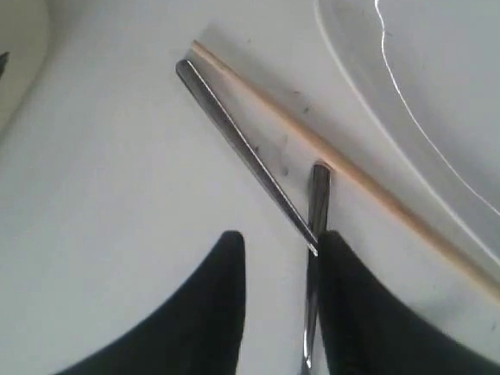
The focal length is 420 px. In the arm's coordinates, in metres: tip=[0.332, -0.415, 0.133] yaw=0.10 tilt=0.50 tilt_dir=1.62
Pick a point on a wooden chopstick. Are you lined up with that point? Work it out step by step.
Wooden chopstick: at (331, 155)
Going straight down, the gripper lands at: (272, 238)
Offset right in the image ≈ 0.030 m
Offset up in the image ≈ 0.043 m
Image right, in the arm's axes = (cos(yaw), sin(yaw)) = (cos(0.10), sin(0.10)) = (0.995, 0.100)
Image up, in the arm's axes = (-sin(yaw), cos(yaw)) = (-0.100, 0.995)
Move = offset right · image right + offset up · image up = 0.030 · (0.995, 0.100) + 0.043 · (-0.100, 0.995) = (0.026, 0.046) m
Target = tip + move = (0.332, -0.415) + (0.026, 0.046) = (0.358, -0.369) m
Length of the move = √(0.026² + 0.046²) = 0.053 m
Lined up (within 0.02 m)? 0.053 ≥ 0.02, so no
